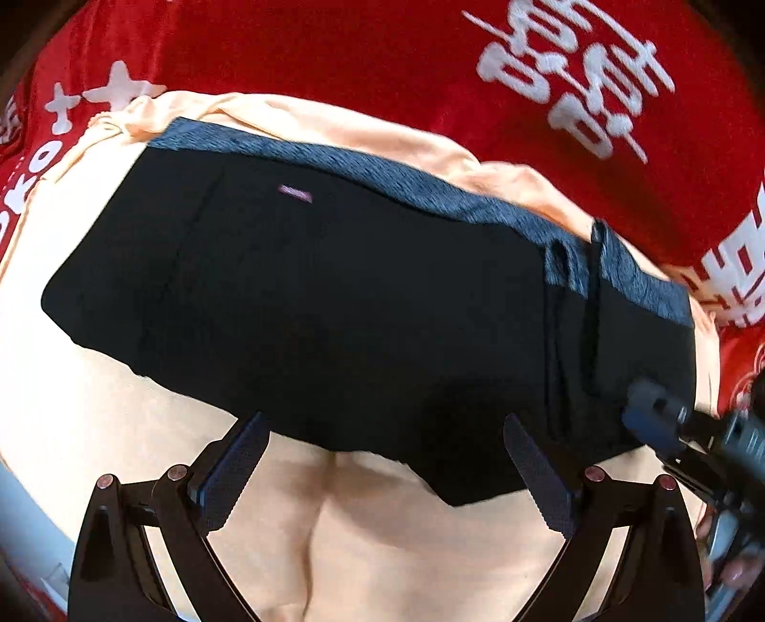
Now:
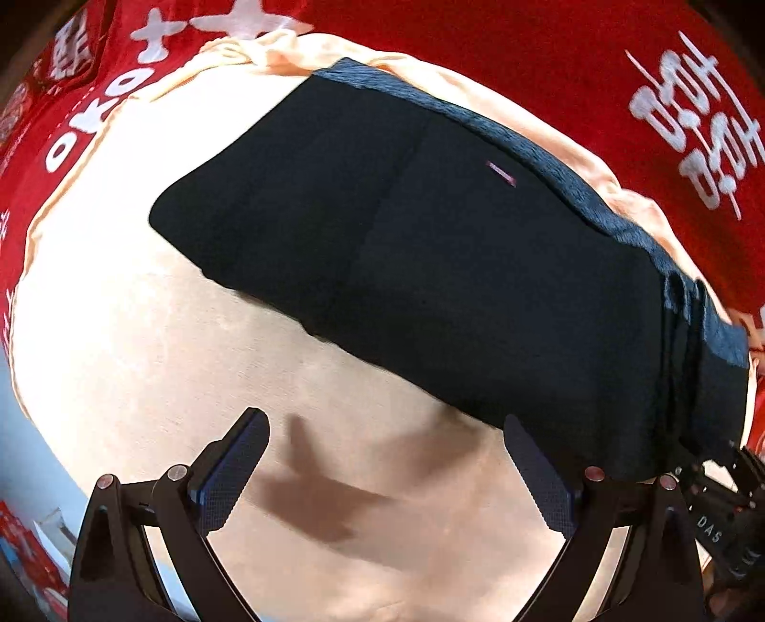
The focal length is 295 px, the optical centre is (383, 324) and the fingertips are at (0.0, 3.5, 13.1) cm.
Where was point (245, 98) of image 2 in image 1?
[107, 177]
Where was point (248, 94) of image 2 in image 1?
[110, 173]
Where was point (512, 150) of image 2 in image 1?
[310, 164]
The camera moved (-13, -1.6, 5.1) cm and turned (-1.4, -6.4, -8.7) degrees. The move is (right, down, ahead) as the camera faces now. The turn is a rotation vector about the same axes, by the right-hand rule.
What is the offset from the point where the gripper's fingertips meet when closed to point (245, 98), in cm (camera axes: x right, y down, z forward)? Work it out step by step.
In image 1: (107, 177)
Lens distortion: too large to triangulate
Estimated depth ≈ 15.2 cm
Right of the camera ≈ -10.3 cm
Down from the camera ≈ -16.8 cm
Offset = (right, down, depth) − fingertips = (-10.3, -16.8, 15.2) − (0.0, 3.5, 13.1) = (-10.3, -20.3, 2.1) cm
Between the fingers? no
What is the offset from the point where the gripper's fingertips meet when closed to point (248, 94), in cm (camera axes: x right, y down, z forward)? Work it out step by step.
In image 1: (110, 173)
Lens distortion: too large to triangulate
Estimated depth ≈ 15.3 cm
Right of the camera ≈ -10.2 cm
Down from the camera ≈ -17.2 cm
Offset = (right, down, depth) − fingertips = (-10.2, -17.2, 15.3) − (0.0, 3.5, 13.1) = (-10.2, -20.7, 2.2) cm
Between the fingers? no
